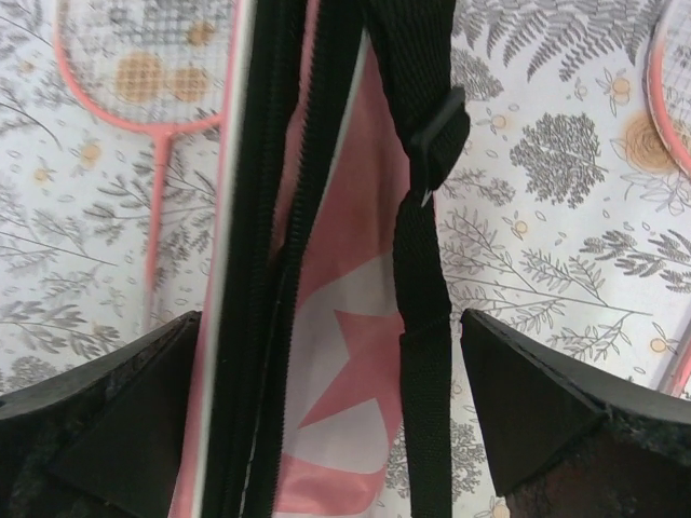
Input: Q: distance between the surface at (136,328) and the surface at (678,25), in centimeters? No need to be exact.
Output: 41 cm
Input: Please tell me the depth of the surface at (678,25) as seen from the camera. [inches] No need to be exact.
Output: 12 in
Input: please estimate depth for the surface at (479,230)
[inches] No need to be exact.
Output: 12 in
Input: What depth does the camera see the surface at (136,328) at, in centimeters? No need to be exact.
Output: 32 cm
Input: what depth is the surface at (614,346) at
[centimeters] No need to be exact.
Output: 29 cm
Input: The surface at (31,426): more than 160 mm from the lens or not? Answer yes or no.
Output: no
